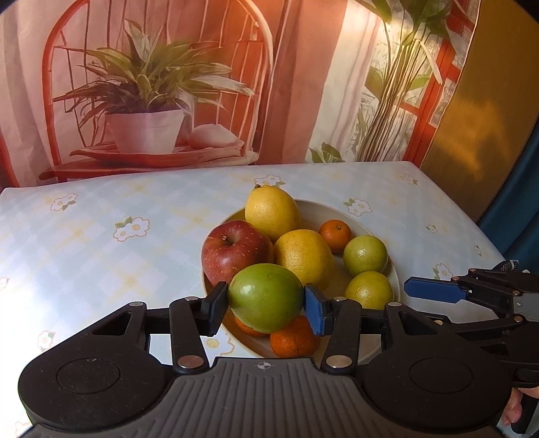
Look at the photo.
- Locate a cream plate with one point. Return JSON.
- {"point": [318, 211]}
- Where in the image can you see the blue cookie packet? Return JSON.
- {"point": null}
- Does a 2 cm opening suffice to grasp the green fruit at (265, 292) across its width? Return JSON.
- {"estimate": false}
